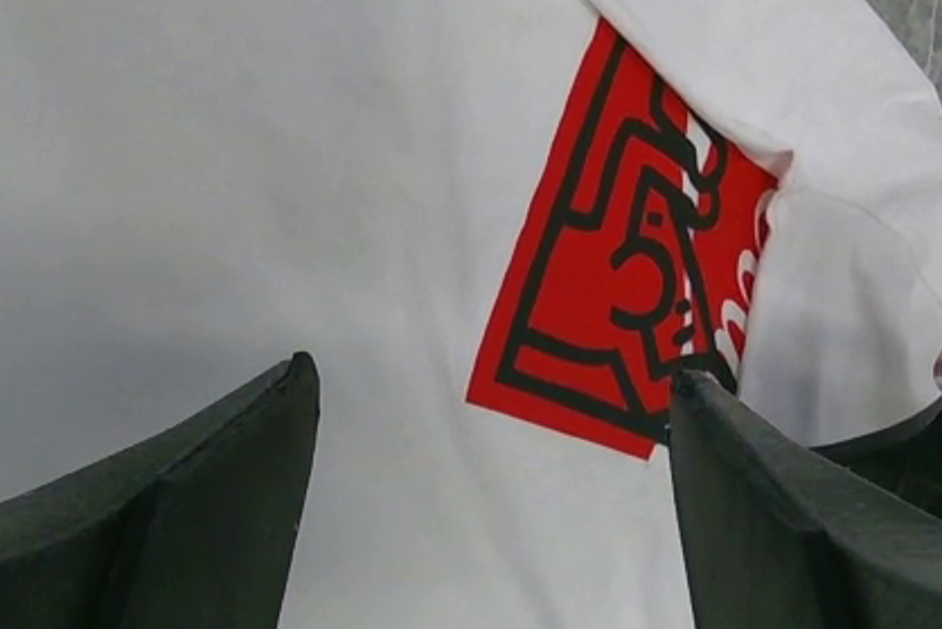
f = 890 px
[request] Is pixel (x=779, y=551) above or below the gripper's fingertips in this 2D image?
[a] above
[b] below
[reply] b
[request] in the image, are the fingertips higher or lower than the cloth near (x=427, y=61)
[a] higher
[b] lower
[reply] b
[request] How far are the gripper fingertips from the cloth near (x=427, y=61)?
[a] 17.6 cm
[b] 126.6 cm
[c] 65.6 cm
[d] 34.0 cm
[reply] a
